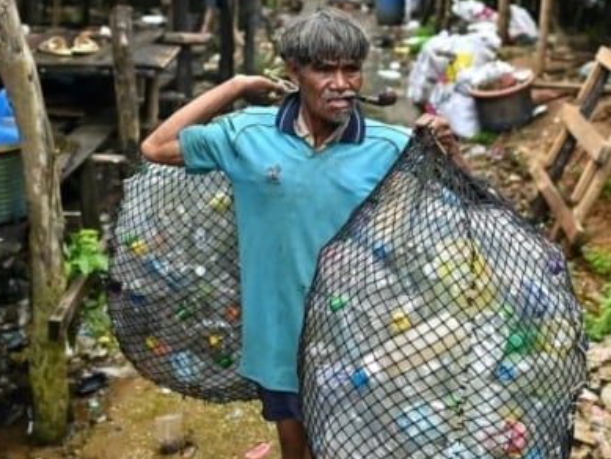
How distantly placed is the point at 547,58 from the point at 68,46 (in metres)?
6.65

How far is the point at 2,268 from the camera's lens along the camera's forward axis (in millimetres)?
6337

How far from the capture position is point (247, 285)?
293cm

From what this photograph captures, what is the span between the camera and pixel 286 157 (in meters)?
2.76

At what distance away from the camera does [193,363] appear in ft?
11.4

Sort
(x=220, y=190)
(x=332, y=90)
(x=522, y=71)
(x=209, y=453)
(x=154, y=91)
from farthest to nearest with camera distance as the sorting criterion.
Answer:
(x=522, y=71) > (x=154, y=91) > (x=209, y=453) > (x=220, y=190) > (x=332, y=90)

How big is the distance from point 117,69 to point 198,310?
3274 mm

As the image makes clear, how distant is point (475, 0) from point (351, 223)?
1441 centimetres

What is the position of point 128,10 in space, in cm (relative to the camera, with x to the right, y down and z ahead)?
(-109, -135, 624)

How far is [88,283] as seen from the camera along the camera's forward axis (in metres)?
4.89

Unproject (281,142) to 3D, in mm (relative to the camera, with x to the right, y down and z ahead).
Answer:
(-65, -238, 2781)

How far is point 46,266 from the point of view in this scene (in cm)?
451

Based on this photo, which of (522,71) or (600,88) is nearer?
(600,88)

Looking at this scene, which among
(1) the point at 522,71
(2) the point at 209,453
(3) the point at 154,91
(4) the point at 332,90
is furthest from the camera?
(1) the point at 522,71

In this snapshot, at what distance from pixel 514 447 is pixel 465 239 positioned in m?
0.57

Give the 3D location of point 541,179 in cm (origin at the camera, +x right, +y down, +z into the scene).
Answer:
(173, -36, 753)

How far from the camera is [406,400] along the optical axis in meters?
2.73

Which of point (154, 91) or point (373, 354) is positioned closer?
point (373, 354)

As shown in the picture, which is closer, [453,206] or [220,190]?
[453,206]

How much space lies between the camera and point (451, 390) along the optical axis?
273 centimetres

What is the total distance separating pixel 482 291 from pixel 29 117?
2.33 meters

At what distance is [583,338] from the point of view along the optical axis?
9.68 ft

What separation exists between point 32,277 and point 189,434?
1.07 metres
